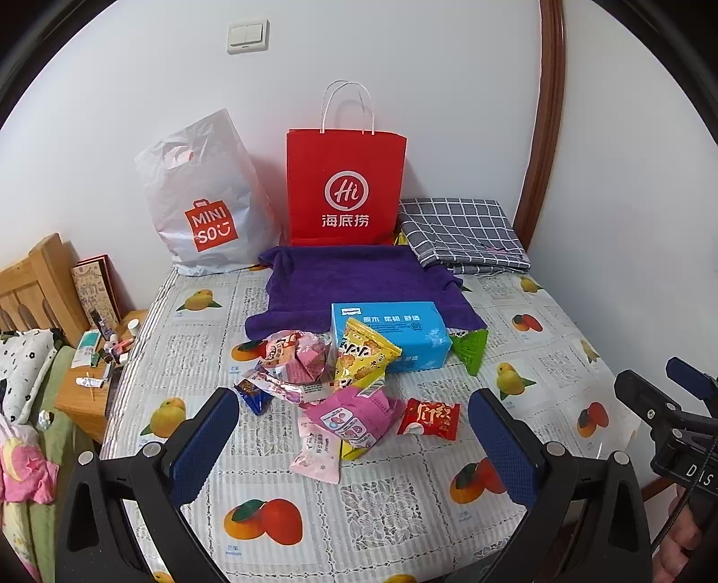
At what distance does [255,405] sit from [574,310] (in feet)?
2.646

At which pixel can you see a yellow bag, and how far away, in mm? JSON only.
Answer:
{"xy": [364, 359], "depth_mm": 296}

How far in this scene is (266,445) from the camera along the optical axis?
27.4cm

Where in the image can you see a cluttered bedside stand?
(90,372)

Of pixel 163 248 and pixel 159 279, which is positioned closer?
pixel 163 248

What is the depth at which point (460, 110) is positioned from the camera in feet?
1.668

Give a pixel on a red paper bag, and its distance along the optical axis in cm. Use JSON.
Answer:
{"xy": [346, 189], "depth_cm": 49.0}

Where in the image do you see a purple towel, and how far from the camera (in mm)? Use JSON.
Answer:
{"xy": [355, 278], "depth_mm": 531}

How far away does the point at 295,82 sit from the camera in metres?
0.418

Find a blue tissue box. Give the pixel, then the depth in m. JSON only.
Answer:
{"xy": [395, 332], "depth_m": 0.350}

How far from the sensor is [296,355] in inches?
11.59

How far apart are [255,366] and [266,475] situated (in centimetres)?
14.8

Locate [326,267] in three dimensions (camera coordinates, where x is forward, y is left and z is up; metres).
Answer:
(0.553, 0.054, 0.091)

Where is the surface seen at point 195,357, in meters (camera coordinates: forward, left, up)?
(0.357, 0.233, -0.068)

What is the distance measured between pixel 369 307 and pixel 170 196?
0.407 m

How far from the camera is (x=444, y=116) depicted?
0.517 meters

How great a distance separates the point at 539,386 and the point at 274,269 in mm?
498

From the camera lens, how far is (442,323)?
36.9cm

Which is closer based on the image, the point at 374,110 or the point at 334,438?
the point at 334,438

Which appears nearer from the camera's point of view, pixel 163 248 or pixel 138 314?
pixel 163 248

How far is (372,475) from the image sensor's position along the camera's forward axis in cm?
26.0

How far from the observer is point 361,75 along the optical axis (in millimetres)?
431

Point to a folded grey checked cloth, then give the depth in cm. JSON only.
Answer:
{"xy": [462, 233], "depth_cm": 61.9}
